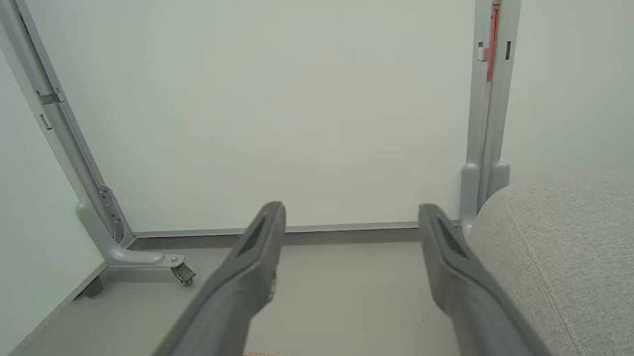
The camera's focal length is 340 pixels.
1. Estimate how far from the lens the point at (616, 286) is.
10.3 inches
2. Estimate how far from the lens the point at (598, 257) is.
11.6 inches
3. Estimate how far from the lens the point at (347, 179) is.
32.0 inches
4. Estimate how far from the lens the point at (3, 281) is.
25.4 inches
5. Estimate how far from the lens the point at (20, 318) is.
26.3 inches
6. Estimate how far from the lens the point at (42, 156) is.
29.0 inches
